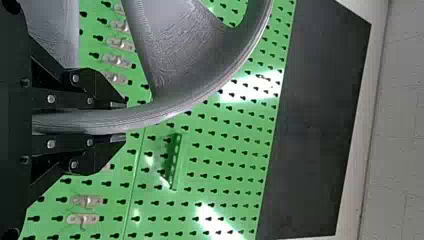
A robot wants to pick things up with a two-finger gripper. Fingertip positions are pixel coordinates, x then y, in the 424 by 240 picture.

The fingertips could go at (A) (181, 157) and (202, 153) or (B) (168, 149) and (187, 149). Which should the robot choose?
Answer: B

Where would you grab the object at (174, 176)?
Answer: [[166, 157], [185, 160]]

